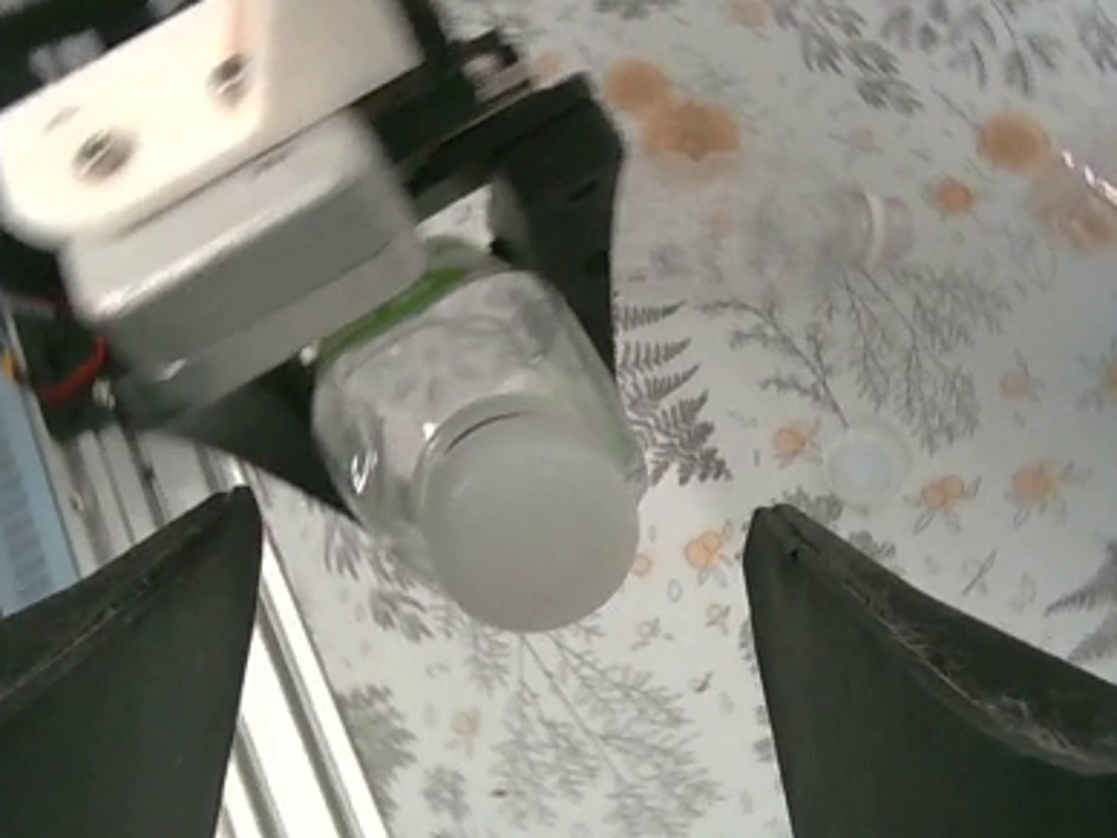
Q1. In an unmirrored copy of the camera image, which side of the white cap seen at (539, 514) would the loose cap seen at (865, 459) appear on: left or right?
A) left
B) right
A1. B

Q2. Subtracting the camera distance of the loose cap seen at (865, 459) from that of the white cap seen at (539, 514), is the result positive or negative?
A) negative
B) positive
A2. A

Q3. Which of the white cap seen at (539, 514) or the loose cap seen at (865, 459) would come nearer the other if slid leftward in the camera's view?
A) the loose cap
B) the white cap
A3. A

